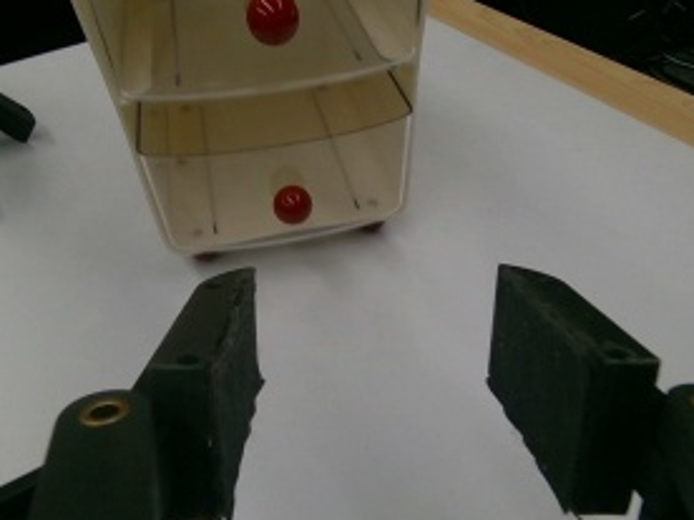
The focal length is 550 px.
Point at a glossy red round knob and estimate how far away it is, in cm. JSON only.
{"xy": [272, 6], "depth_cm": 17.5}
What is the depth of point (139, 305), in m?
0.28
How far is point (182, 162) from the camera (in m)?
0.24
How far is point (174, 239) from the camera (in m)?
0.27
